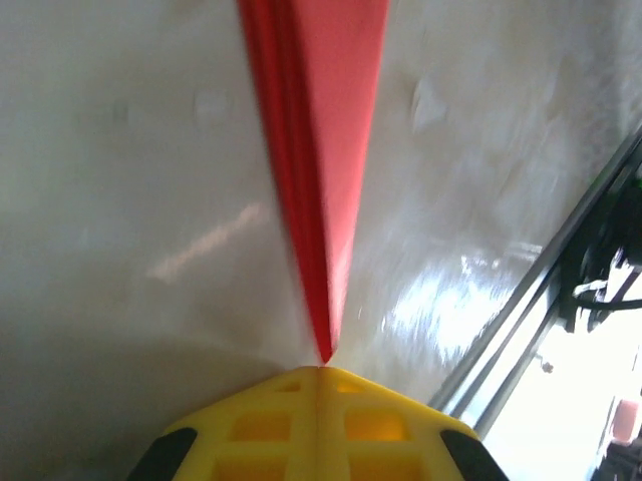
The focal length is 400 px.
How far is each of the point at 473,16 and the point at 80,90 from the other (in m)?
0.107

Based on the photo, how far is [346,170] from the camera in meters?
0.087

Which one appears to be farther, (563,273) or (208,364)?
(563,273)

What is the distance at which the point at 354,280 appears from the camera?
9.9cm

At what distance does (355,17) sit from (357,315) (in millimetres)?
69

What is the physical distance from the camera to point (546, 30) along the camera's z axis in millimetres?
147

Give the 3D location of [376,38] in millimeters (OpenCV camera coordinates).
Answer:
(14, -45, 86)

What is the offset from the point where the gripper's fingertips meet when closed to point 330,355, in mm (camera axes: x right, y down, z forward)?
(3, -7, 3)

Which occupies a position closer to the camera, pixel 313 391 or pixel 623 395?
pixel 313 391

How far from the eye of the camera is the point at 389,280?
110 millimetres

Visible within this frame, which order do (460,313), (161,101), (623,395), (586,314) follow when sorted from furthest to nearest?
(623,395) > (586,314) > (460,313) > (161,101)

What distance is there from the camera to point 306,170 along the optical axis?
79 mm

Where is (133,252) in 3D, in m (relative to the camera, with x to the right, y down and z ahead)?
(-0.028, 0.001, 0.060)

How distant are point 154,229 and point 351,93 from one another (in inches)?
1.95

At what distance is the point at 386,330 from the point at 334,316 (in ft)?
0.091

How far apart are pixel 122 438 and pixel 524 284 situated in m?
0.185

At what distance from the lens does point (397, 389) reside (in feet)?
0.414

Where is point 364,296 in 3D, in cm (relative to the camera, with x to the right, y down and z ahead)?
(1.3, 1.4, 10.4)

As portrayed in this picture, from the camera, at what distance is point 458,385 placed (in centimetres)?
16.0

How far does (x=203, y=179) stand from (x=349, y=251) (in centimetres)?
4.2

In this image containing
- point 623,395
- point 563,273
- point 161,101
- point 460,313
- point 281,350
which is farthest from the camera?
point 623,395

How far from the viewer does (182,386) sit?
0.071 m

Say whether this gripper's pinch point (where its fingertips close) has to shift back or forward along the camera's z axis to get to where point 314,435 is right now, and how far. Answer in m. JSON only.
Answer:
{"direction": "back", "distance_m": 0.031}

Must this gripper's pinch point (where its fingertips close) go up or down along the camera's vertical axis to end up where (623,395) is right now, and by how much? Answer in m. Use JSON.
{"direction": "down", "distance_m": 0.190}

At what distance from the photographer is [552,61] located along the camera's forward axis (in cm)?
15.7

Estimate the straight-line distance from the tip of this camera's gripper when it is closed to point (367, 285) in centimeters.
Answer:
2.8

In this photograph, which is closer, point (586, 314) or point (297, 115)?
point (297, 115)
